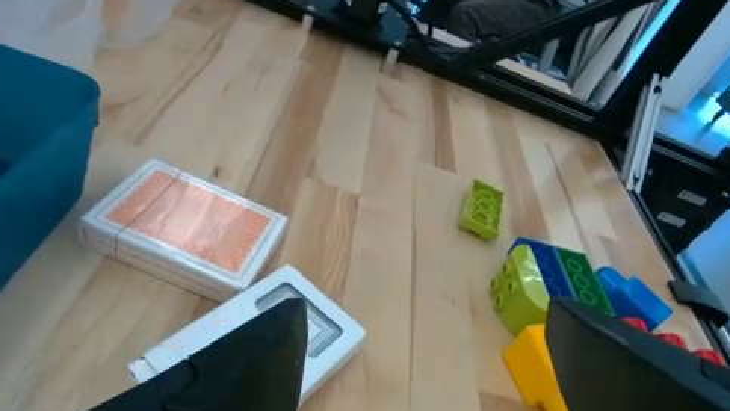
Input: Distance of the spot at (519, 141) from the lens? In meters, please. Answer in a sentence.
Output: From the lens, the spot at (519, 141) is about 0.563 m away.
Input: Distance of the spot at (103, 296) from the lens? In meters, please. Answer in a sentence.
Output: From the lens, the spot at (103, 296) is about 0.247 m away.
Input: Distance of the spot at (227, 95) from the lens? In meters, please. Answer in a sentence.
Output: From the lens, the spot at (227, 95) is about 0.426 m away.
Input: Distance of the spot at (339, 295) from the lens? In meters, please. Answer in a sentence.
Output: From the lens, the spot at (339, 295) is about 0.299 m away.
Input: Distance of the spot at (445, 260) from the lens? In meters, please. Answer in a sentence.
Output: From the lens, the spot at (445, 260) is about 0.358 m away.
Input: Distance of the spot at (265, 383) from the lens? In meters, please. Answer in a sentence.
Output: From the lens, the spot at (265, 383) is about 0.077 m away.
